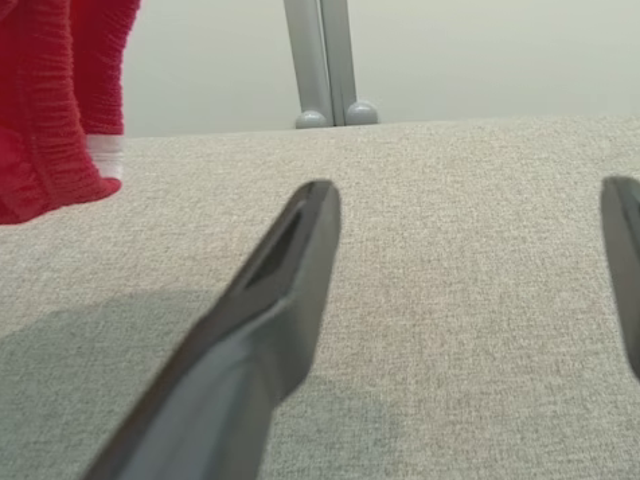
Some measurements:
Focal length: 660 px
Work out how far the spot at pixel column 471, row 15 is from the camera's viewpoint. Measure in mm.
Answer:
683 mm
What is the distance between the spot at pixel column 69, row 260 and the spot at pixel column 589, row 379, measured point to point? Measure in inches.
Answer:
10.0 in
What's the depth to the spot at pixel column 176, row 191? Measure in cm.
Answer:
40.7 cm
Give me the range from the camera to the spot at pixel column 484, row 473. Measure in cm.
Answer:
23.1 cm
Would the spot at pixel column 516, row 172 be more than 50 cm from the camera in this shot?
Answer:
no
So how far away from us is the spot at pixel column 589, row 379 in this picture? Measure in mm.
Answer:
252 mm
